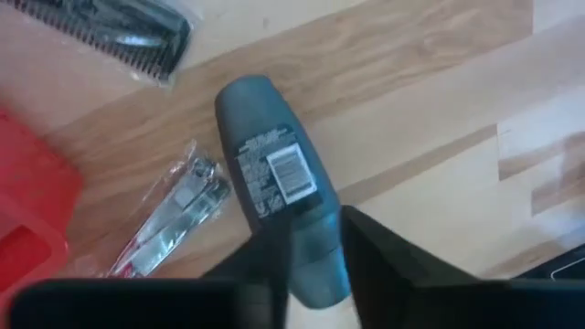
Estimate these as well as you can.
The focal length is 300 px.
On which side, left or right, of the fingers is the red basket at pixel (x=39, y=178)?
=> Left.
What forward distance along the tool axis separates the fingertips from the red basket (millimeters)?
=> 9 mm.
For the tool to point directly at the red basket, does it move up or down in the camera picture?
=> Up.
